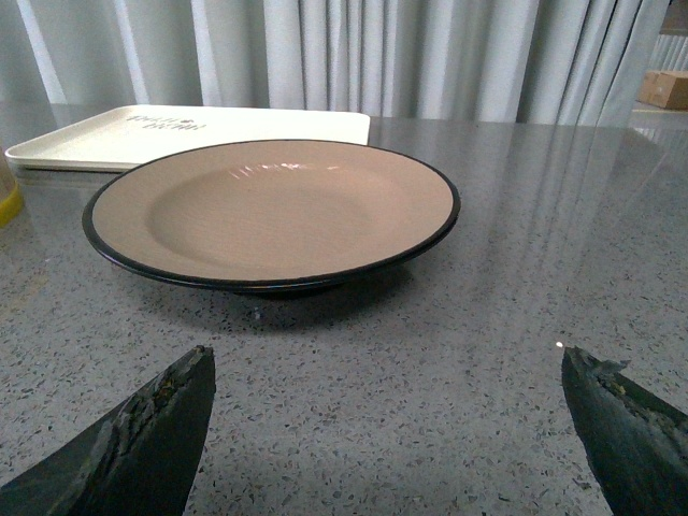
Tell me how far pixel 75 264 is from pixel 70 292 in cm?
3.7

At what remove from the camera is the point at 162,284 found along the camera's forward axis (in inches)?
10.40

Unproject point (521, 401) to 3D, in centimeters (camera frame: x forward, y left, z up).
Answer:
(18.9, -7.9, -6.1)

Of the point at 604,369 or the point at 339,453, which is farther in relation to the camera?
the point at 339,453

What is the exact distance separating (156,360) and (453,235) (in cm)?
22.7

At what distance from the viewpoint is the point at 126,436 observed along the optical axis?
68 mm

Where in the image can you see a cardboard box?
(669, 88)

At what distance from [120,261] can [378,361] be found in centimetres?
12.9

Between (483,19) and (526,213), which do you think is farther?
(483,19)

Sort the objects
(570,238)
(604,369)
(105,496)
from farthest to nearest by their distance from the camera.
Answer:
(570,238) → (604,369) → (105,496)

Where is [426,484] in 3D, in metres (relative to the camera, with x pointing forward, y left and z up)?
(0.155, -0.030, -0.081)

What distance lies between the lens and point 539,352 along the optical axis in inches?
8.57

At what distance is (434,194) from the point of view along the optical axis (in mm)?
274

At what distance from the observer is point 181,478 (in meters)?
0.085

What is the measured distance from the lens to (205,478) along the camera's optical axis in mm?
156

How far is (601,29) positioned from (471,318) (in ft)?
1.963

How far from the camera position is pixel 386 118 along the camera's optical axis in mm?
711

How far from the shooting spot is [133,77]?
2.311 ft
